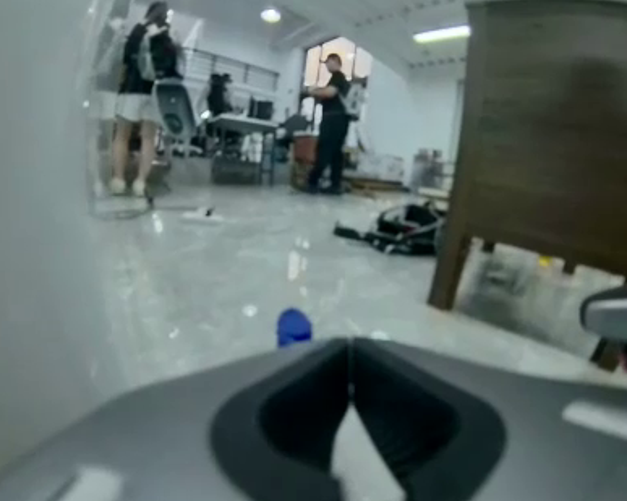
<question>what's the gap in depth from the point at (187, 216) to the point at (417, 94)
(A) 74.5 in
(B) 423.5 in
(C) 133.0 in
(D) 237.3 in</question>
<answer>C</answer>
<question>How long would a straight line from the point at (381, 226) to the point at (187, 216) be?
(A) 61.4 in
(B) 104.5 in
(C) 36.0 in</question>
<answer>C</answer>
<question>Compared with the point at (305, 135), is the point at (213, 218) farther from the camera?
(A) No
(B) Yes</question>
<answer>A</answer>
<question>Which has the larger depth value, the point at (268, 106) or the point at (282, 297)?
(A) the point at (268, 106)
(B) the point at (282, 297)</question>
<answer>A</answer>
